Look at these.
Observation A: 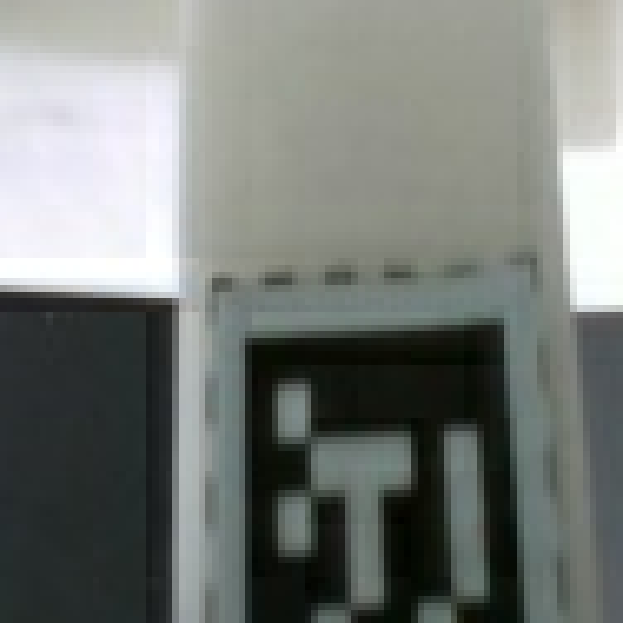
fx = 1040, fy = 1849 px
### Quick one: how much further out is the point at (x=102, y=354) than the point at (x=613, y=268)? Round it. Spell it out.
two inches

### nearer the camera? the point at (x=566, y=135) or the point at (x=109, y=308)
the point at (x=566, y=135)

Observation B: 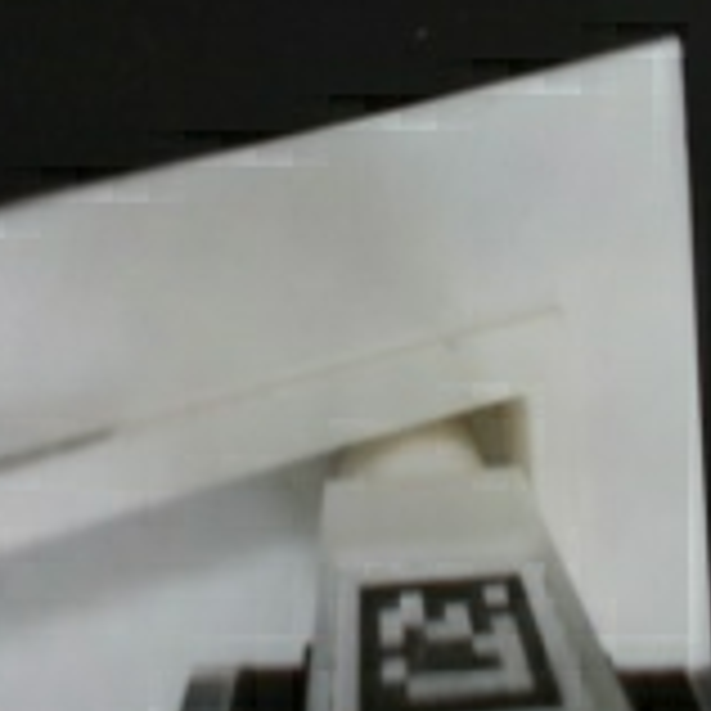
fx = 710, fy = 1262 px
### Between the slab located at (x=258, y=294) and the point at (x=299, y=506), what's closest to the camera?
the slab located at (x=258, y=294)

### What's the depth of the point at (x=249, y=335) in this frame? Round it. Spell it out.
four inches

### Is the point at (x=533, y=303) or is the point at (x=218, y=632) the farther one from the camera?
the point at (x=218, y=632)

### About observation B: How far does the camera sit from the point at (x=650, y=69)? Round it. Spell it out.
four inches

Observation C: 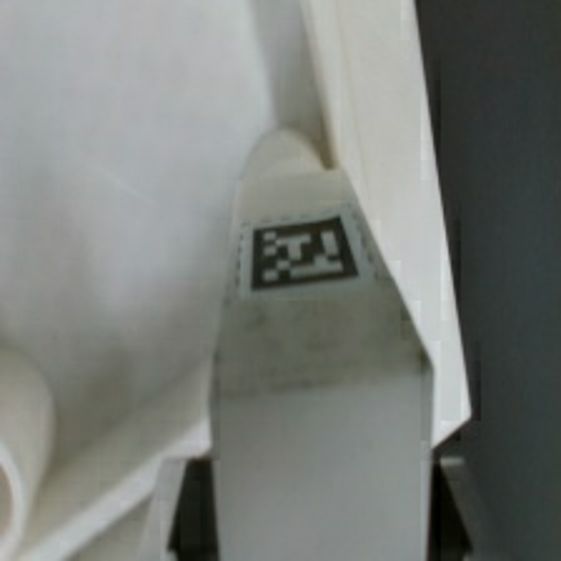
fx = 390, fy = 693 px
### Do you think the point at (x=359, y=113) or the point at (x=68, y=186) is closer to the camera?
the point at (x=359, y=113)

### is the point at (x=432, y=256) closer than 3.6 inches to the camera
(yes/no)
no

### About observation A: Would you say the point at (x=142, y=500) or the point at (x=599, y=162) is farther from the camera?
the point at (x=142, y=500)

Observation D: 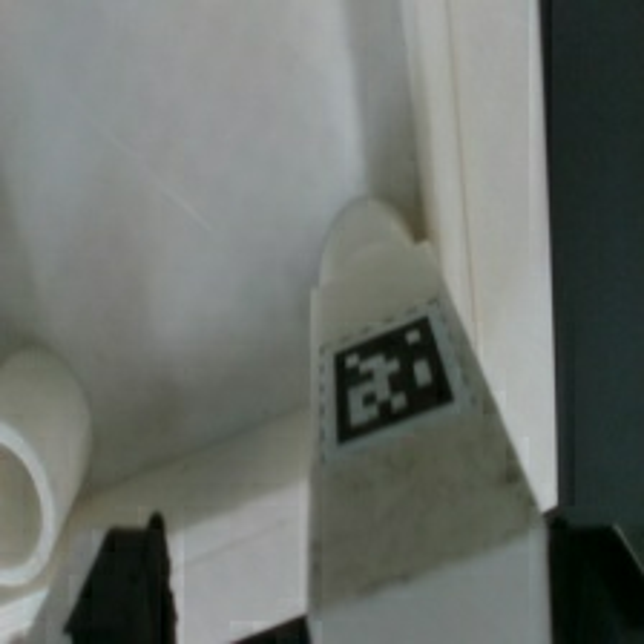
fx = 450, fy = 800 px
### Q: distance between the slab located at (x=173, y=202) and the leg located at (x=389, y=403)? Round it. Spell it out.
three inches

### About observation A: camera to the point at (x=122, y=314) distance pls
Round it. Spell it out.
eight inches

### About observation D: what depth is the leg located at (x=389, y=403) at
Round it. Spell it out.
three inches

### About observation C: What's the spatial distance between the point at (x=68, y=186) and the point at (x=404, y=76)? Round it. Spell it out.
four inches

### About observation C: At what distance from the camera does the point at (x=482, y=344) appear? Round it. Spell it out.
seven inches

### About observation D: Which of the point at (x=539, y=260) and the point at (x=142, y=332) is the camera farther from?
the point at (x=142, y=332)

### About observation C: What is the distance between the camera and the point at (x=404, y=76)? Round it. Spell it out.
five inches

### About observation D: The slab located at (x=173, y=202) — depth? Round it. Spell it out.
six inches

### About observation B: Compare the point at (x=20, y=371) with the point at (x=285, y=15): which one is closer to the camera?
the point at (x=20, y=371)

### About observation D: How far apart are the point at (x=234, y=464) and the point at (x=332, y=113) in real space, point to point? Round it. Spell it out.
three inches

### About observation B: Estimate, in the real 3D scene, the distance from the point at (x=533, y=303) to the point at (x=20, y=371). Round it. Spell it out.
three inches

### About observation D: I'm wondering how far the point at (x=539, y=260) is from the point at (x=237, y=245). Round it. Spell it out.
three inches

